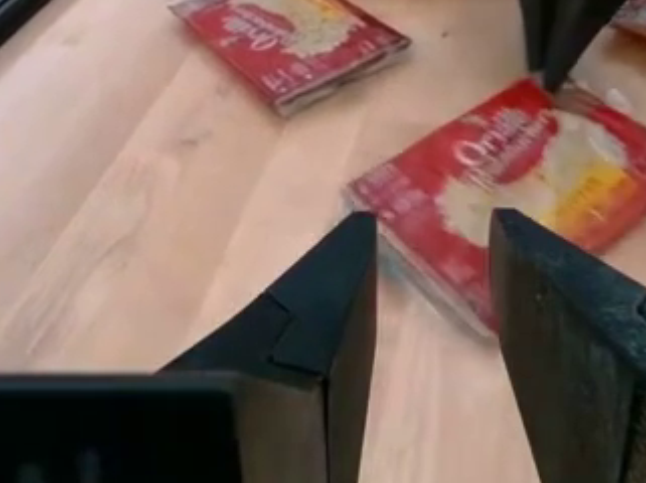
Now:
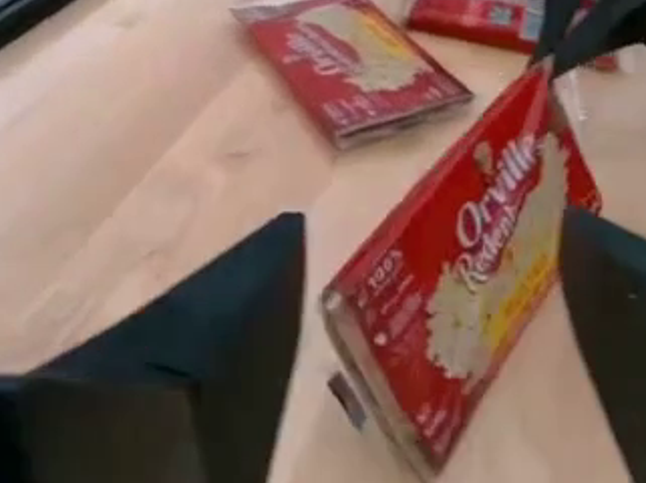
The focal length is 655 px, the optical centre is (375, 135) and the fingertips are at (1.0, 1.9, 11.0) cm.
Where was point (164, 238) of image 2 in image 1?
[124, 231]
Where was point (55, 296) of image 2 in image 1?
[27, 303]
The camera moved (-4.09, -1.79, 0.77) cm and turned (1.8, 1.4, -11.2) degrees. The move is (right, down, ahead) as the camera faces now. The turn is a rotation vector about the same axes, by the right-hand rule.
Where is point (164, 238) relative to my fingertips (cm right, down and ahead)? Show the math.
In image 1: (124, 231)
Lens distortion: small
Corrected for the turn = (124, 231) rotated by (-1.8, -1.4, 11.2) degrees = (88, 200)
Shift in x = 88 - 164 = -76 px
Pixels from centre = 88 - 375 = -287 px
Depth = (focal length * move right - pixels from centre * move ahead) / shift = (655 * (-4.09) - (-287) * 0.77) / (-76) = (-2678.95 - (-220.99)) / (-76) = -2457.96 / (-76) = 32.3 cm
Right of the camera = (x - centre x) * depth / focal length = (164 - 375) * 32.3 / 655 = -10.4 cm
Down from the camera = (y - centre y) * depth / focal length = (238 - 135) * 32.3 / 655 = 5.1 cm
Offset = (right, down, depth) - fingertips = (-10.4, 5.1, 32.3) - (1.0, 1.9, 11.0) = (-11.4, 3.2, 21.3) cm
Between the fingers? no
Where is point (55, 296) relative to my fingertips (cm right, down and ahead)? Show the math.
In image 1: (27, 303)
Lens distortion: small
Corrected for the turn = (27, 303) rotated by (-1.8, -1.4, 11.2) degrees = (-25, 253)
Shift in x = -25 - 55 = -80 px
Pixels from centre = -25 - 375 = -400 px
Depth = (focal length * move right - pixels from centre * move ahead) / shift = (655 * (-4.09) - (-400) * 0.77) / (-80) = (-2678.95 - (-308)) / (-80) = -2370.95 / (-80) = 29.6 cm
Right of the camera: about -14.6 cm
Down from the camera: about 7.4 cm
Offset = (right, down, depth) - fingertips = (-14.6, 7.4, 29.6) - (1.0, 1.9, 11.0) = (-15.6, 5.5, 18.6) cm
Between the fingers? no
